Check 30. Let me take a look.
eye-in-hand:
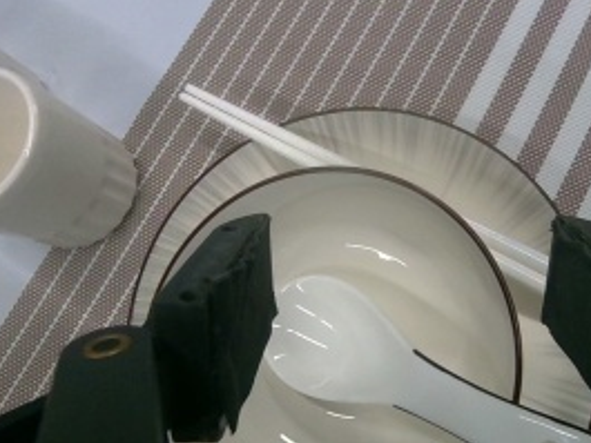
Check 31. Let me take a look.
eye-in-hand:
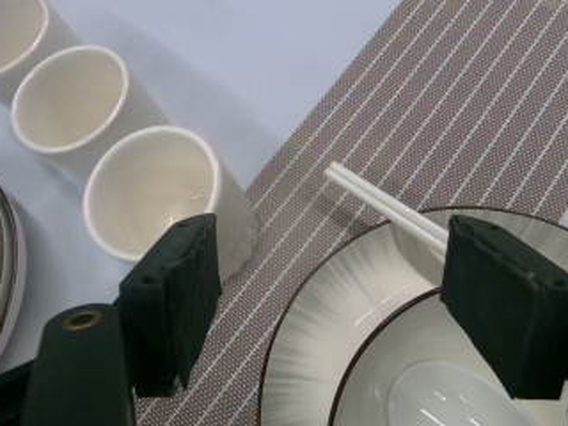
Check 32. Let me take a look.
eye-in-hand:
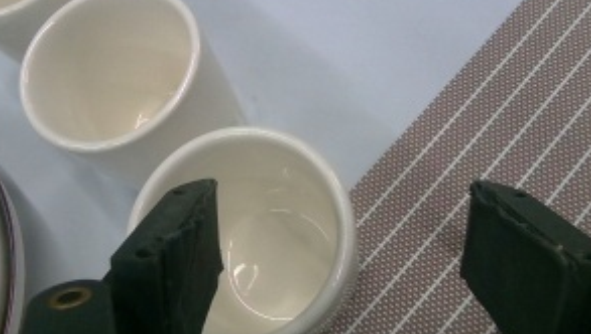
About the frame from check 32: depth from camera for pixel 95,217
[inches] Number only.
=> 7.9
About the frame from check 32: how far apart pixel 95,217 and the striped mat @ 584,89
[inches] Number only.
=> 8.8
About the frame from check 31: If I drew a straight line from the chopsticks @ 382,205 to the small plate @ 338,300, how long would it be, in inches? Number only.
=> 2.0
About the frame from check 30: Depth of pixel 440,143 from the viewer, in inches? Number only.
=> 7.7
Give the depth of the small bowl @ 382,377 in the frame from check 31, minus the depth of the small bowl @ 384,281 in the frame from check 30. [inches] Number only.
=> -1.5
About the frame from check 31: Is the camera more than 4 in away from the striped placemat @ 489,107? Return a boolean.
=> True
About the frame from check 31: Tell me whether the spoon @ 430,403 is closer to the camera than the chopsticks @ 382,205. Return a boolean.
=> True
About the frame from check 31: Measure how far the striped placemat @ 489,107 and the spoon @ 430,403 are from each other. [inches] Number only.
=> 6.7
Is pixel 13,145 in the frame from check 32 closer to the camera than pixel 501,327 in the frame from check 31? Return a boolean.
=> False
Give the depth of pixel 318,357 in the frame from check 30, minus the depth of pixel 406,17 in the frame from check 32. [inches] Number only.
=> -1.2
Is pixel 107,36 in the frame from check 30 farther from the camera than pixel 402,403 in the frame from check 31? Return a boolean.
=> True
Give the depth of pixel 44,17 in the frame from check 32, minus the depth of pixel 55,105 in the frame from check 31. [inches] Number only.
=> -2.0
